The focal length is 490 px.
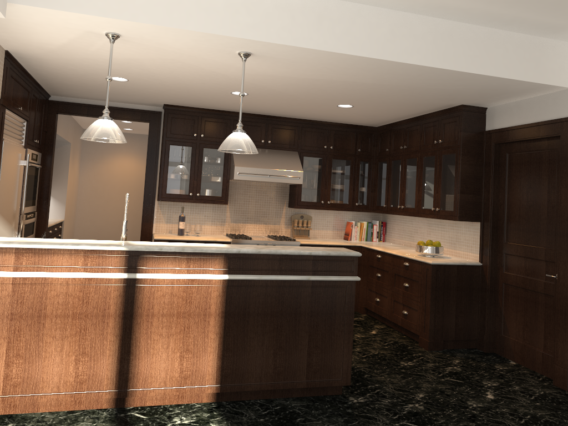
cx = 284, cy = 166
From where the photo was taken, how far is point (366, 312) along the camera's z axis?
256 inches

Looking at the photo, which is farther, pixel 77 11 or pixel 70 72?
pixel 70 72

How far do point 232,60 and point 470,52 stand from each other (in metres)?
1.96

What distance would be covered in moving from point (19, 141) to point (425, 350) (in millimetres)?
4673

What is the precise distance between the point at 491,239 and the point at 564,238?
943 mm

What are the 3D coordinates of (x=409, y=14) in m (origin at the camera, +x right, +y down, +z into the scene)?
(1.00, -1.21, 3.89)

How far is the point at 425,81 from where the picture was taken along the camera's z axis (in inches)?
174

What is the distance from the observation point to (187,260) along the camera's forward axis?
340 cm

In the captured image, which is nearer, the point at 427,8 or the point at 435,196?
the point at 427,8

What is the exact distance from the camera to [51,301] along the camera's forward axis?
124 inches

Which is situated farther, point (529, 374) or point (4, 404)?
point (529, 374)

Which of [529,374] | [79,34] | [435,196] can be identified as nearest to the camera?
[79,34]

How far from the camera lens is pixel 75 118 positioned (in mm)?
8184

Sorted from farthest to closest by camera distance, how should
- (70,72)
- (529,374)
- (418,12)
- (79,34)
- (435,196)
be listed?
(435,196) > (70,72) > (529,374) > (418,12) > (79,34)

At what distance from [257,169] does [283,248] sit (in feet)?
8.90

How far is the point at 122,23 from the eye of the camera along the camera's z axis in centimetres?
332

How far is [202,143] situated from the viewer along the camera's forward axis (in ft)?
21.2

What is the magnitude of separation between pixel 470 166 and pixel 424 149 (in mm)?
756

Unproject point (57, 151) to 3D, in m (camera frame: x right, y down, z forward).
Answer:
(-3.73, -0.26, 8.05)

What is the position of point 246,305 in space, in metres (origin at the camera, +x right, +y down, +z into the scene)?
(-0.27, 0.99, 3.50)

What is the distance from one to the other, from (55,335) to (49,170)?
3551mm

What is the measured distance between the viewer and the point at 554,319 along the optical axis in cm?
440

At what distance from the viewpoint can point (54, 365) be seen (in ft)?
10.3
